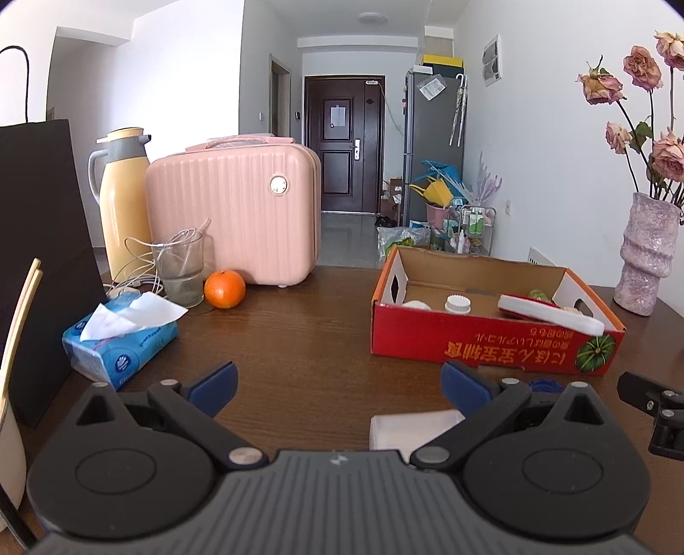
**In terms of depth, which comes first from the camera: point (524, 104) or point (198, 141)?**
Point (524, 104) is in front.

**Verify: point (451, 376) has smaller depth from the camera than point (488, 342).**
yes

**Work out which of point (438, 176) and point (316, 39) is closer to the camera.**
Closer: point (438, 176)

